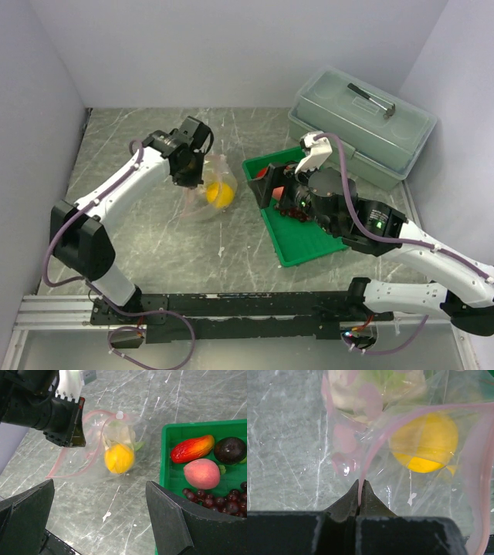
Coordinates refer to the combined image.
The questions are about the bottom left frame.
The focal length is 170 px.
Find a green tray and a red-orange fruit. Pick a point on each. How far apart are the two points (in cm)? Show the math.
Green tray: pixel (172, 432), depth ≈ 46.2 cm
Red-orange fruit: pixel (192, 448), depth ≈ 41.4 cm
Offset in the image plane ≈ 5.6 cm
Depth offset = 46.2 − 41.4 = 4.8 cm
Distance = √(offset in the image plane² + depth offset²) = √(5.6² + 4.8²) = 7.4 cm
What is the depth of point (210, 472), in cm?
35.8
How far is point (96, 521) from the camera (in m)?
0.481
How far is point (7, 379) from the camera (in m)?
0.206
